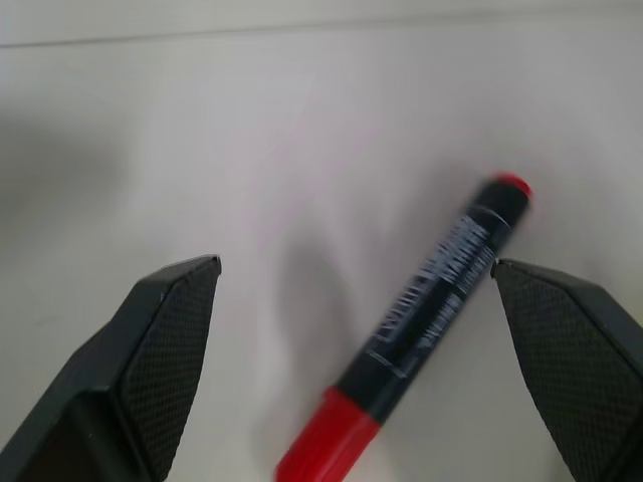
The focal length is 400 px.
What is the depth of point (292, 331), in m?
0.132
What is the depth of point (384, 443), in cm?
12.1
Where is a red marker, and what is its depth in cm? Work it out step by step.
Pixel: (360, 402)
Opposite edges: (384, 320), (431, 352)
Apparent size = sqrt((431 - 384)^2 + (352 - 320)^2) = 57 px
Physical size ≈ 1.7 cm
Depth = focal length * physical size / apparent size = 400 * 1.7 / 57 = 11.9 cm
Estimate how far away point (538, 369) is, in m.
0.080
